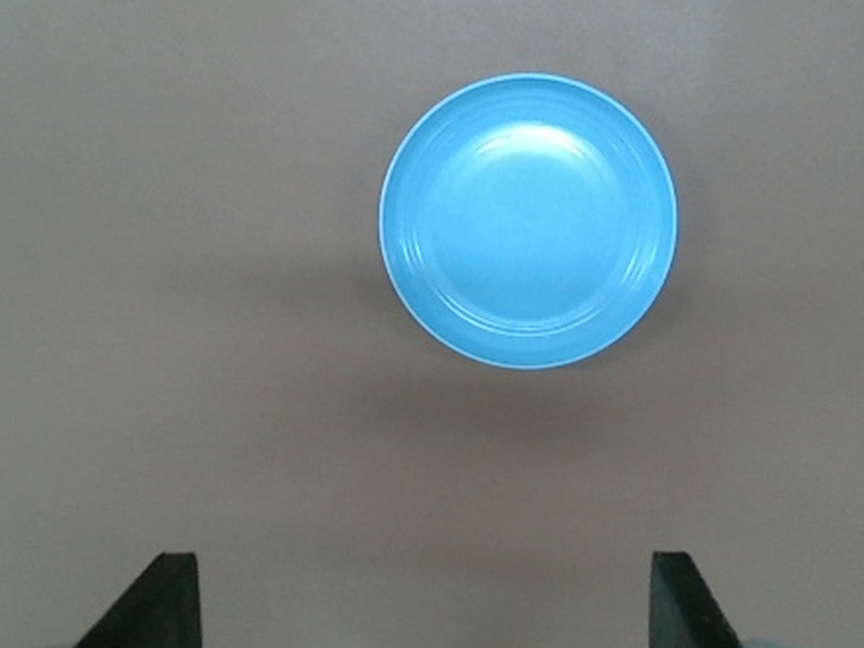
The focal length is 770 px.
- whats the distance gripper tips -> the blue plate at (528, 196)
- 380 mm
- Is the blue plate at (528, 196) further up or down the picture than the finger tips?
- up
